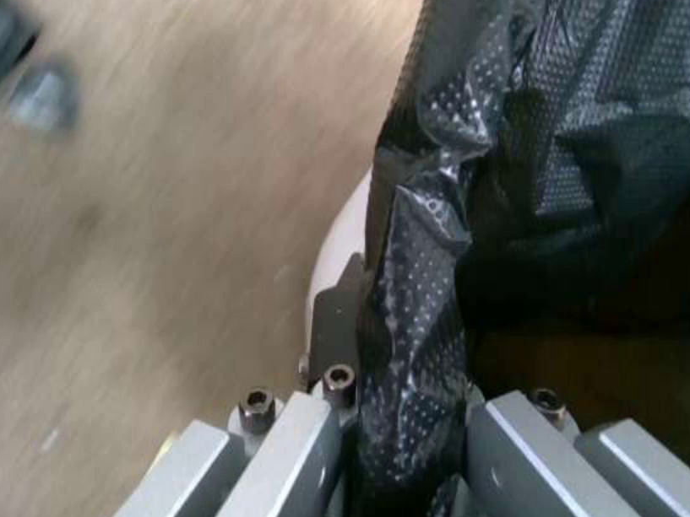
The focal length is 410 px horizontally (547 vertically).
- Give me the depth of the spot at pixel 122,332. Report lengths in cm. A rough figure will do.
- That's 30 cm.
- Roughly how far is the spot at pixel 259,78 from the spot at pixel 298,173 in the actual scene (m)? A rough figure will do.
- That's roughly 0.07 m.
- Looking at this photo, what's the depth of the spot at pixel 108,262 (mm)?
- Maybe 306 mm.
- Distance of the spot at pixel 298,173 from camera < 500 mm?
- yes
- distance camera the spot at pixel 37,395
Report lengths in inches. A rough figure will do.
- Maybe 11 in.
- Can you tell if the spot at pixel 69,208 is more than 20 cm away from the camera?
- yes
